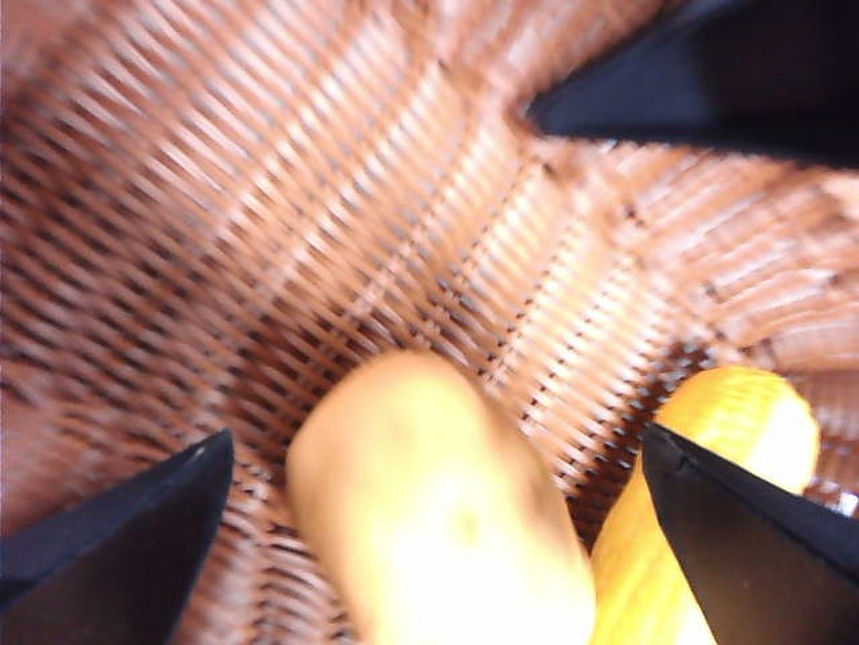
Query: Checking alignment with the corn at pixel (725, 430): does the arm go left or right?
Result: right
Query: What is the full left/right, up/down, forward/back move of the jaws toward the potato at pixel (430, 511)? I need it in metres. Count left and up and forward as positive.
Result: (0.002, -0.015, -0.003)
Query: I need the approach-axis distance from the fingertips to the corn at pixel (725, 430). I need it in metres.
Result: 0.046
